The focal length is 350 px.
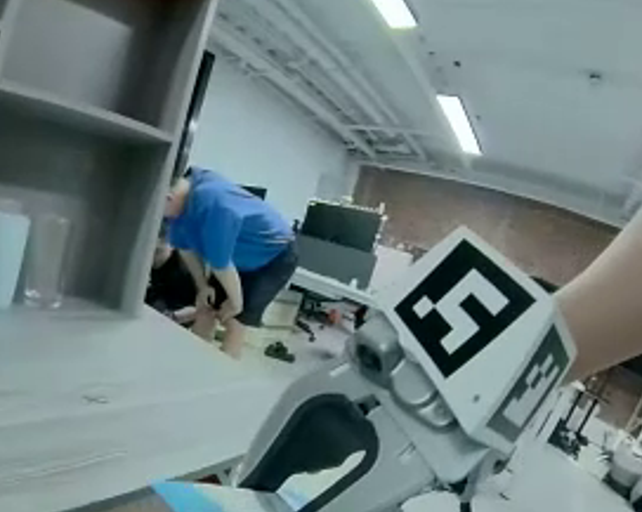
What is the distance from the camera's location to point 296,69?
420.9 centimetres

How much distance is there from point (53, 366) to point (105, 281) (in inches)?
12.32

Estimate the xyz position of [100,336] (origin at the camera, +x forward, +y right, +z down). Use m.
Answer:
(0.377, -0.271, 0.091)

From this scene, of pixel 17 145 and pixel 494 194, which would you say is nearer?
pixel 17 145

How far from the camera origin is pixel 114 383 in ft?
0.916

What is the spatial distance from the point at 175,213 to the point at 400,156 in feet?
16.290

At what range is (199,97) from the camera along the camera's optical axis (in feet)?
12.187

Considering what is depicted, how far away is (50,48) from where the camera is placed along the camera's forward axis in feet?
1.346

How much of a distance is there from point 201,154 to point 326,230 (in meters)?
1.890

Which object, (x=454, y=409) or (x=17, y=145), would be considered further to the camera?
(x=17, y=145)

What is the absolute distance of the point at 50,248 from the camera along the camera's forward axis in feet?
1.328

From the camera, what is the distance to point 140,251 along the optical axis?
509mm

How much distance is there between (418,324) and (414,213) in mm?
5634

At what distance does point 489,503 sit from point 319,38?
12.291ft

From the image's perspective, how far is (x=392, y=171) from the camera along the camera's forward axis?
586.8 centimetres

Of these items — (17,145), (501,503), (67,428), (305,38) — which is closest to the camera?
(67,428)

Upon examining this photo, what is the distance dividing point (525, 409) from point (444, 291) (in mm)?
67

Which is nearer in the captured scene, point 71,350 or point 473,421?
point 473,421

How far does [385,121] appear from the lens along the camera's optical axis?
486.7cm

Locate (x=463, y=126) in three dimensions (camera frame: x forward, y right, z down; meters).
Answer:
(3.709, 1.432, -1.298)

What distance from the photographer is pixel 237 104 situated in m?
4.100

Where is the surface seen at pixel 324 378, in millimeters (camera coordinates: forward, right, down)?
(224, 5, 78)

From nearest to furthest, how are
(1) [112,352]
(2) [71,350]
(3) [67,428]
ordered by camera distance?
1. (3) [67,428]
2. (2) [71,350]
3. (1) [112,352]
